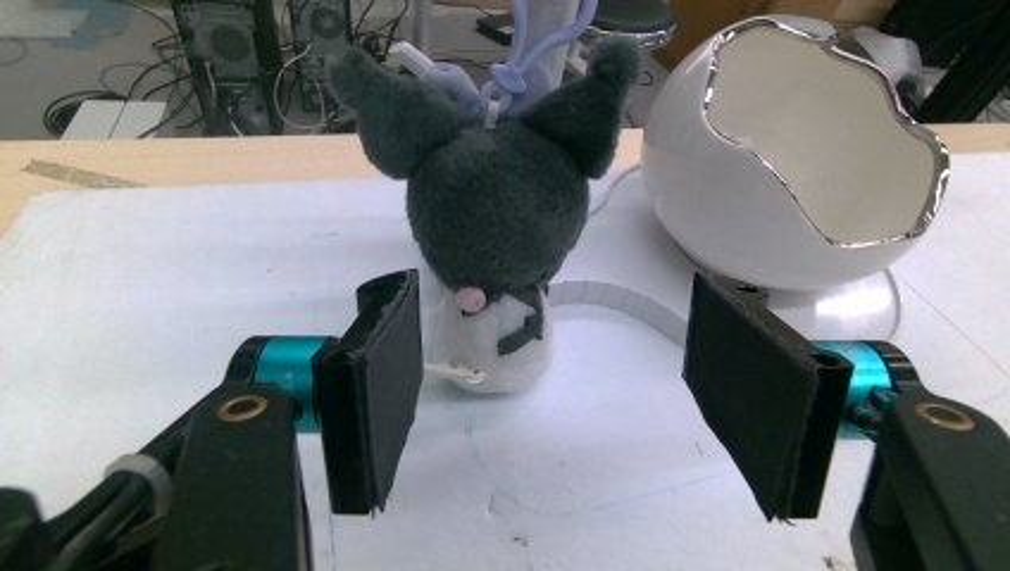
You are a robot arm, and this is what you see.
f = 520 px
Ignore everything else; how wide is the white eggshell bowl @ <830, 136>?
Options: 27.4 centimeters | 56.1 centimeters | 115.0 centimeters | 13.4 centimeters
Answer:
13.4 centimeters
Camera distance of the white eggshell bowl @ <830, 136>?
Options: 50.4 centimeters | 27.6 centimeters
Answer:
27.6 centimeters
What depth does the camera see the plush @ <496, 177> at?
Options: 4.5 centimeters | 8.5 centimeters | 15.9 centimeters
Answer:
15.9 centimeters
